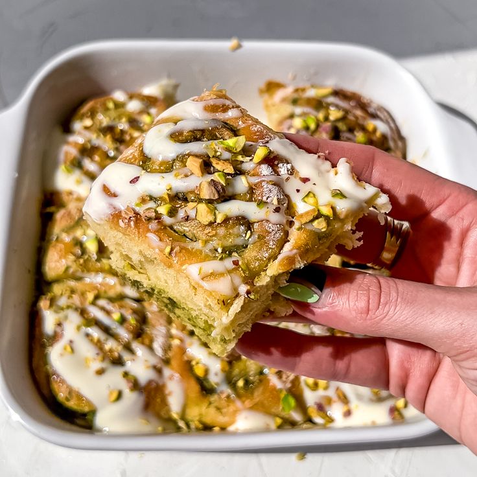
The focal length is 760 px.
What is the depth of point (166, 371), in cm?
29.4
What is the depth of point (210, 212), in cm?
23.1
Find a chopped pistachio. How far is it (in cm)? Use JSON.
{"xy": [233, 144], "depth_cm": 24.0}
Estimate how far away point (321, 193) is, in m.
0.237
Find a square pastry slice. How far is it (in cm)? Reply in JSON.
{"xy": [221, 214], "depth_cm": 23.2}
